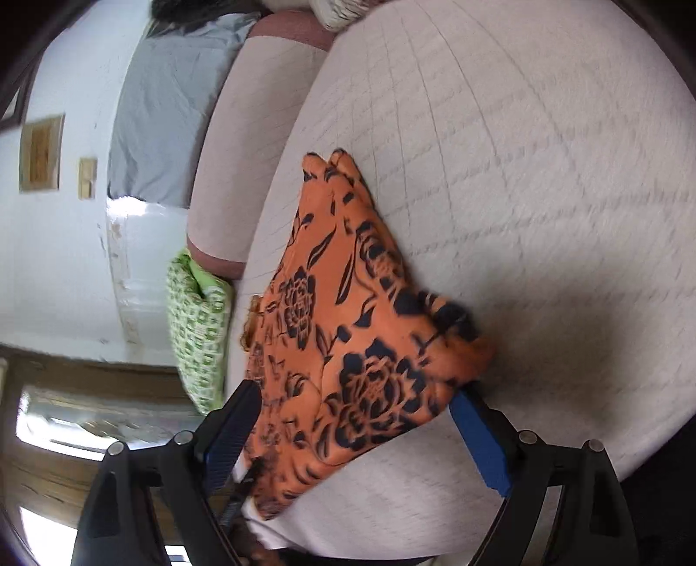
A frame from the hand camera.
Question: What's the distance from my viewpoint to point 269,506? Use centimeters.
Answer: 28.7cm

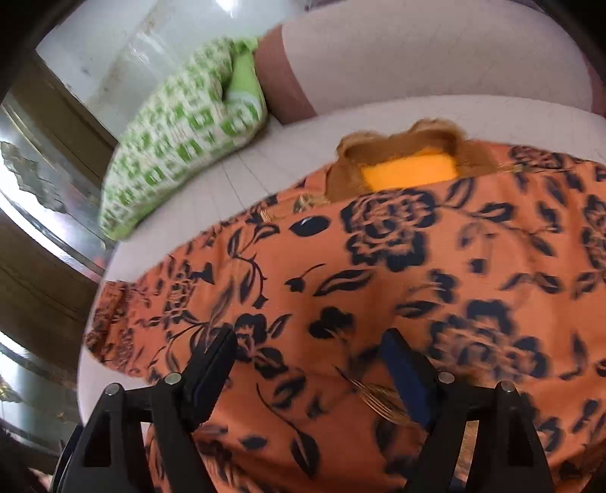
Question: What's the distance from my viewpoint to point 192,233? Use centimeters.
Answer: 29.6cm

